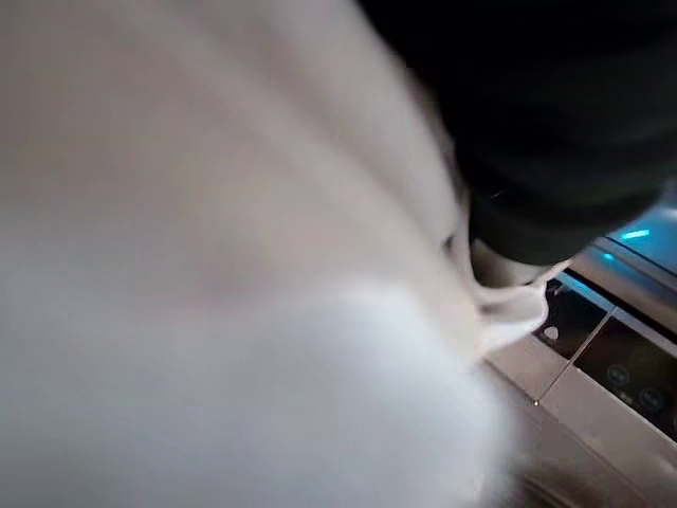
[request] Distance of the spot at (14, 484) relative to the spot at (87, 485)? Give it in mm.
[reply] It comes to 17 mm.
[request] How far from the camera would you say the spot at (87, 485) is? Give it in mm.
[reply] Maybe 91 mm.
[request] What distance is the spot at (14, 484) from the camera at? Give it in mm.
[reply] It's about 85 mm away.
[request] The spot at (17, 470) is how far from the camera? Give it in mm.
[reply] Around 86 mm.
[request] Could you tell me how far apart the spot at (17, 470) and the spot at (31, 15) really are? Give it in mm.
[reply] Close to 119 mm.
[request] Less than 48 mm between the lens and the spot at (647, 195)?
[reply] no
[request] Estimate depth: the spot at (127, 487). Give it in mm.
[reply] Estimated at 95 mm.
